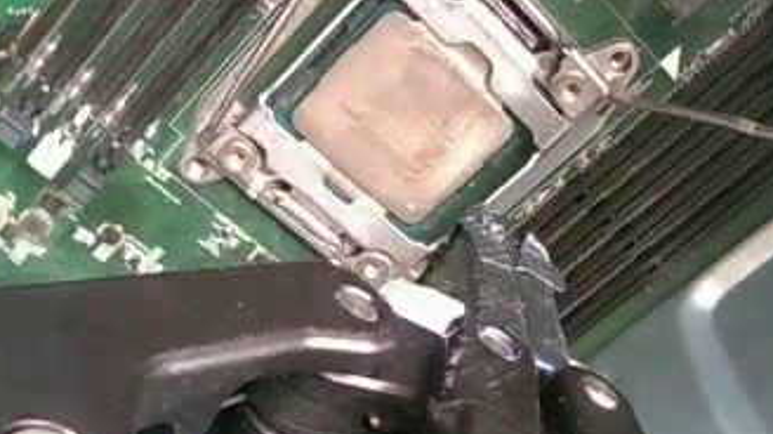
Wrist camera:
Counting pixel columns from the left edge, does the thin metal locking lever sit in a lower-numbered column than the cpu? Answer: no
Turn the picture a quarter turn counterclockwise: would the thin metal locking lever be below or above the cpu? Answer: above
